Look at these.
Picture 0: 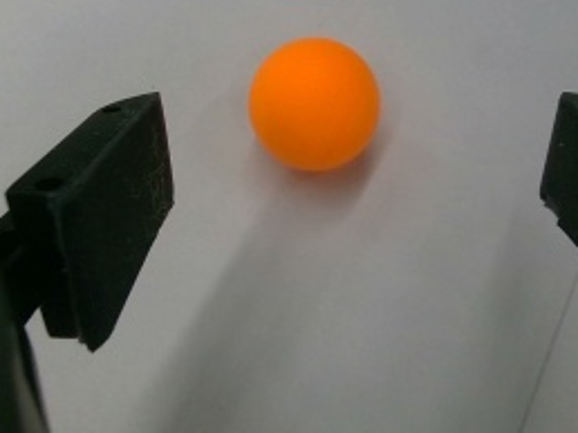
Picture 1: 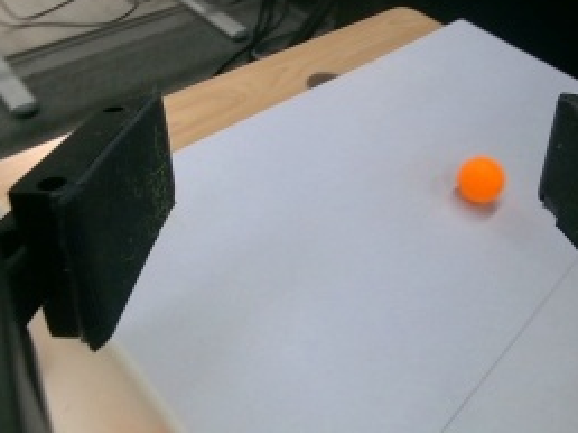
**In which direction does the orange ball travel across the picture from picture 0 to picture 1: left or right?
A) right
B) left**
A) right

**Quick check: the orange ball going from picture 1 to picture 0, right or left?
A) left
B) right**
A) left

